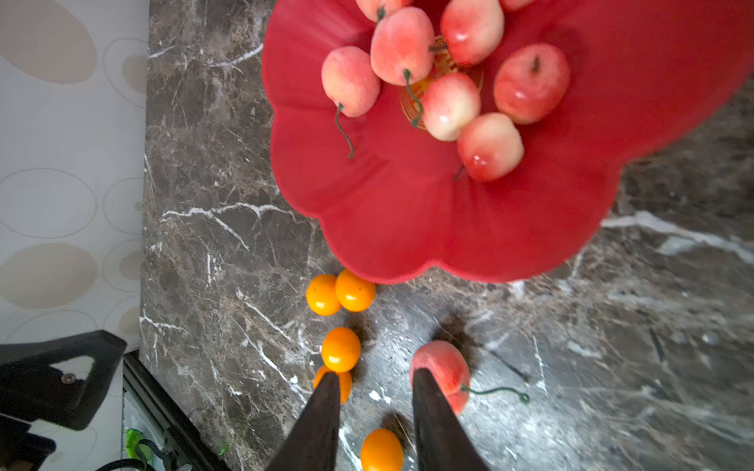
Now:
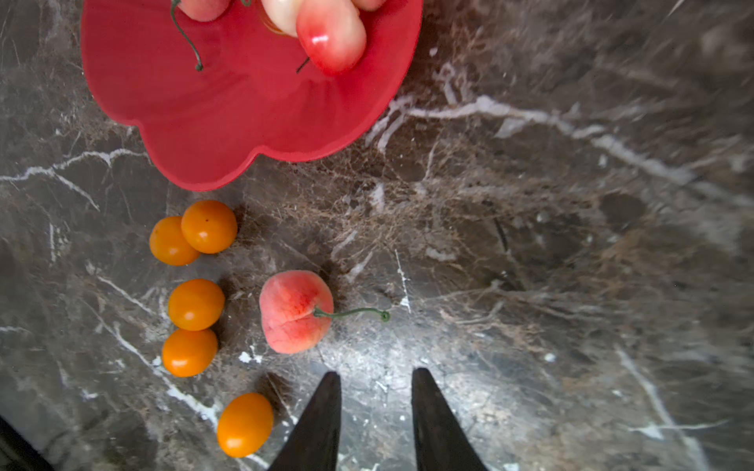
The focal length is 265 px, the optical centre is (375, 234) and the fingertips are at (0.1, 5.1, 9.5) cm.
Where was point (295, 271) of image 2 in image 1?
[438, 343]
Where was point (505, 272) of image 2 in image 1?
[659, 381]
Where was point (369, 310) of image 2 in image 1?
[507, 390]
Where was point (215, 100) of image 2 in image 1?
[366, 187]
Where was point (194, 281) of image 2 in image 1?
[338, 331]
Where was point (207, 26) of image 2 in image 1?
[356, 118]
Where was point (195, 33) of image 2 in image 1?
[346, 125]
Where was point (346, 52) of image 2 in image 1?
[508, 170]
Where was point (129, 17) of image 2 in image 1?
[302, 120]
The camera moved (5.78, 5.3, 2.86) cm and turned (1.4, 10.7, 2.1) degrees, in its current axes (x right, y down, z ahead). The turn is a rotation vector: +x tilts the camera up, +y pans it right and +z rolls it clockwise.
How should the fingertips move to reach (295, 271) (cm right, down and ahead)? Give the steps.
Match in image 1: (438, 343)
Lens distortion: small
Corrected for the turn = (438, 343) rotated by (-1.4, -10.7, -2.1) degrees = (392, 346)
Parallax in x = 392 - 295 = 97 px
Pixels from centre = 392 - 375 = 17 px
Depth = (focal length · move right - pixels from centre · move ahead) / parallax = (265 · 5.78 - 17 · 2.86) / 97 = (1531.7 - 48.62) / 97 = 1483.08 / 97 = 15.3 cm
Right of the camera = (x - centre x) · depth / focal length = (295 - 375) · 15.3 / 265 = -4.6 cm
Down from the camera = (y - centre y) · depth / focal length = (271 - 234) · 15.3 / 265 = 2.1 cm
Offset = (right, down, depth) - fingertips = (-4.6, 2.1, 15.3) - (0.1, 5.1, 9.5) = (-4.7, -3.0, 5.8) cm
If I closed now, would that point be between the fingertips? no
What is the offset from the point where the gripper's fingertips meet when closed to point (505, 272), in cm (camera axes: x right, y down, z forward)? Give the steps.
Match in image 1: (659, 381)
Lens distortion: small
Corrected for the turn = (659, 381) rotated by (-1.4, -10.7, -2.1) degrees = (576, 357)
Parallax in y = 357 - 272 = 85 px
Pixels from centre = 357 - 234 = 123 px
Depth = (focal length · move down - pixels from centre · move ahead) / parallax = (265 · 5.3 - 123 · 2.86) / 85 = (1404.5 - 351.78) / 85 = 1052.72 / 85 = 12.4 cm
Right of the camera = (x - centre x) · depth / focal length = (505 - 375) · 12.4 / 265 = 6.1 cm
Down from the camera = (y - centre y) · depth / focal length = (272 - 234) · 12.4 / 265 = 1.8 cm
Offset = (right, down, depth) - fingertips = (6.1, 1.8, 12.4) - (0.1, 5.1, 9.5) = (6.0, -3.3, 2.9) cm
If I closed now, would that point be between the fingertips? no
